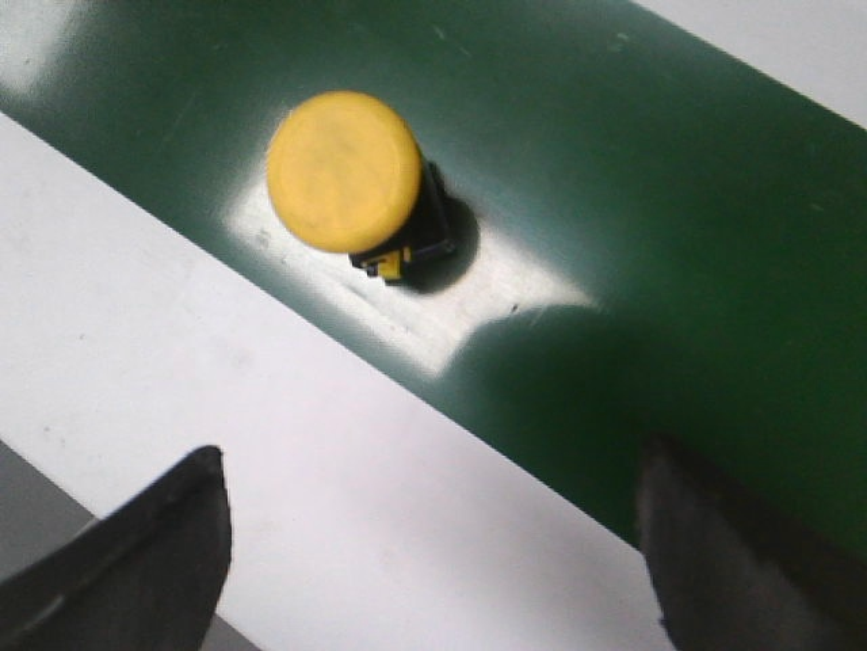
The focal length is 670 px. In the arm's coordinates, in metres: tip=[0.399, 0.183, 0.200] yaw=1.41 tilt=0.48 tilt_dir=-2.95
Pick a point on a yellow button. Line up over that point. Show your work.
Yellow button: at (344, 159)
Where the gripper would land: (501, 433)
Offset right in the picture ~ -0.029 m
Offset up in the picture ~ 0.072 m
Picture right, in the arm's axes = (cos(yaw), sin(yaw)) = (cos(1.41), sin(1.41)) = (0.160, 0.987)
Picture up, in the arm's axes = (-sin(yaw), cos(yaw)) = (-0.987, 0.160)
Move = offset right * picture right + offset up * picture up = -0.029 * (0.160, 0.987) + 0.072 * (-0.987, 0.160) = (-0.076, -0.017) m
New position = tip + move = (0.399, 0.183) + (-0.076, -0.017) = (0.323, 0.166) m
Length of the move = sqrt((-0.076)**2 + (-0.017)**2) = 0.078 m
Lined up already (within 0.02 m)? 0.078 >= 0.02, so no
